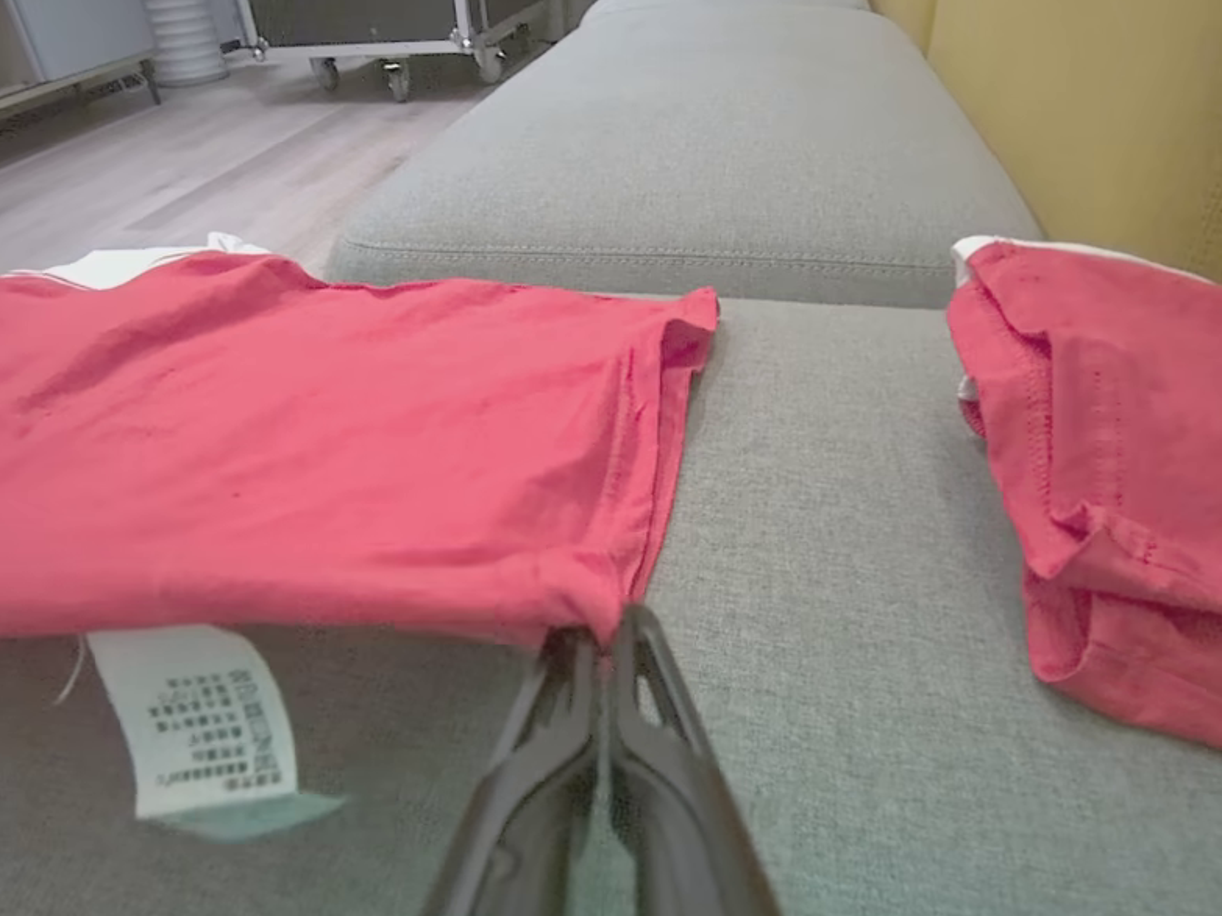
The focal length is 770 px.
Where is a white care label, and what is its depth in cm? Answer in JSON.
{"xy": [195, 696], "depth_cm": 16.1}
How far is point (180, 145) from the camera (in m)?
2.13
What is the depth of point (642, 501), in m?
0.23
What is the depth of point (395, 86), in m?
2.36
